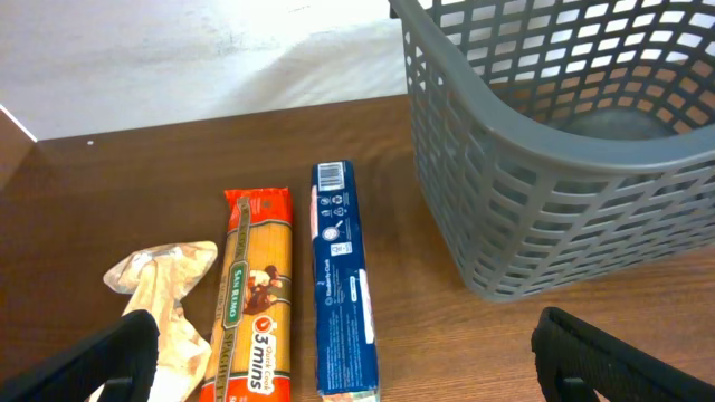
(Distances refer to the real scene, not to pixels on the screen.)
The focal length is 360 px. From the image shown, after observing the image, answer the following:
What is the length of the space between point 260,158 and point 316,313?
31.6 cm

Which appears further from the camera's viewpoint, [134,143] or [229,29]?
[134,143]

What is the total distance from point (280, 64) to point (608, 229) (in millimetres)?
509

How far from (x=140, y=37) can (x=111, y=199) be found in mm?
245

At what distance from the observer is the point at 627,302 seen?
39.0cm

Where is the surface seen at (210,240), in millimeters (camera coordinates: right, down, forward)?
(-198, 52, 485)

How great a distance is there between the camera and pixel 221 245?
0.478m

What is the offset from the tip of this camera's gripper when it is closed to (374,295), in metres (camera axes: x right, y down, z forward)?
(0.020, 0.074, 0.323)

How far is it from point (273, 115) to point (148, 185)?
0.232m

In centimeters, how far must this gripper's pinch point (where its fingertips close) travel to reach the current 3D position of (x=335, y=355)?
23.5

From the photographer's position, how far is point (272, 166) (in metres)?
0.563

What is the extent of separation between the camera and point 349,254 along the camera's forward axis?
1.206ft

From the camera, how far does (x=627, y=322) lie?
14.86 inches

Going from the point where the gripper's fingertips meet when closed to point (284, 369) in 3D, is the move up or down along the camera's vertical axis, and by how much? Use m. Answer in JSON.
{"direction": "down", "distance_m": 0.130}

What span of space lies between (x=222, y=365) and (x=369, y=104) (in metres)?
0.467

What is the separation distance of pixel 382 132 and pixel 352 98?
0.345ft

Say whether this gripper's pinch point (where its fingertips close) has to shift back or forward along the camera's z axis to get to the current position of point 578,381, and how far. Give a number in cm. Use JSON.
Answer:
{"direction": "back", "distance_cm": 2.4}

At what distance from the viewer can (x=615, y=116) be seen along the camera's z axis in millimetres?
514

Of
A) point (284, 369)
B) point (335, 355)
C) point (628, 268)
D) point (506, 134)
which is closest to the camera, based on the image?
point (506, 134)

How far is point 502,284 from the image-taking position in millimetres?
334

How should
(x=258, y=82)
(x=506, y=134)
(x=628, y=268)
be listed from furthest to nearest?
(x=258, y=82) → (x=628, y=268) → (x=506, y=134)

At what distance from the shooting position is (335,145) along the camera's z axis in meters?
0.582

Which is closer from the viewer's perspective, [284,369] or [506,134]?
[506,134]

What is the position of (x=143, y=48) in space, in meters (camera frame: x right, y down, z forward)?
(-0.324, -0.231, 0.541)

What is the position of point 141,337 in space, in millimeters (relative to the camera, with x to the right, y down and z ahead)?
(-47, 29, 77)

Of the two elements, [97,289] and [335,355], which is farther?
[97,289]

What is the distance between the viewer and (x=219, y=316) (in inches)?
15.44
